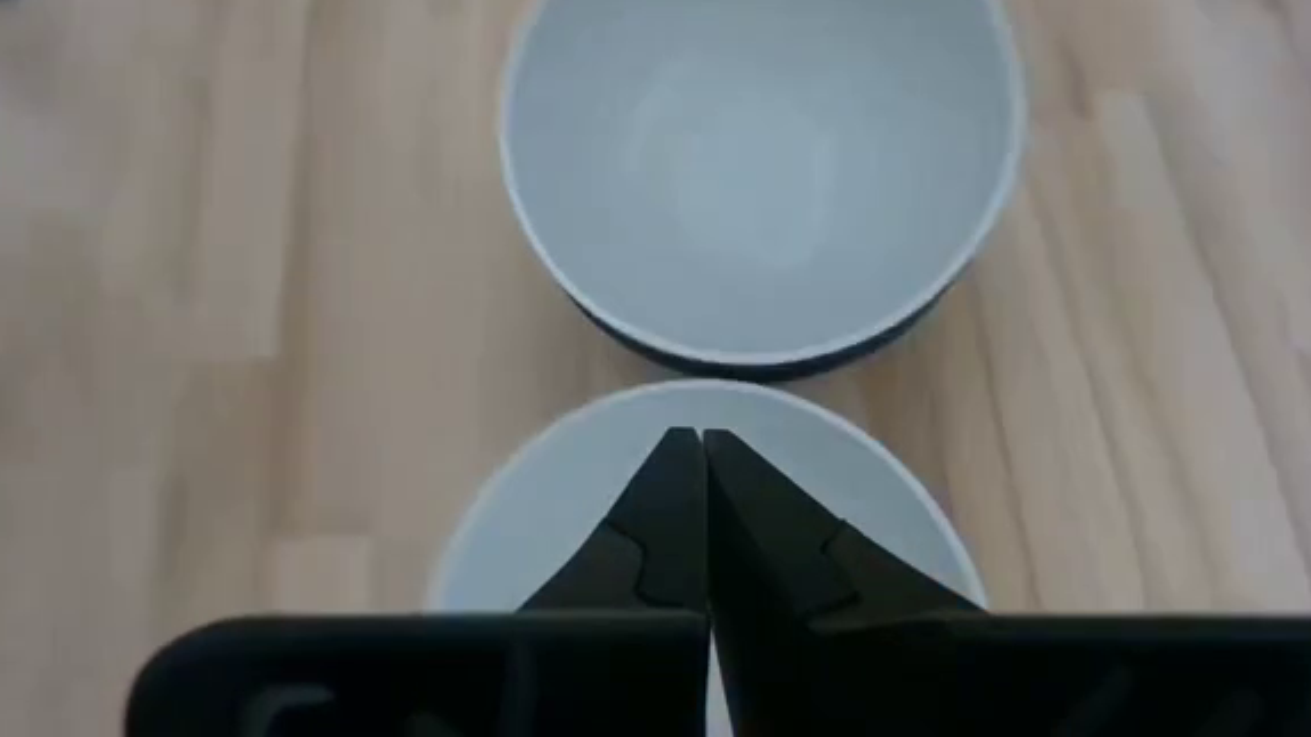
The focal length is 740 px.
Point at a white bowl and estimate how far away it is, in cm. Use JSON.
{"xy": [766, 112], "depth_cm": 27.0}
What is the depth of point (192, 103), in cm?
37.6
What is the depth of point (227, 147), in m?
0.366
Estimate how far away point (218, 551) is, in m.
0.301
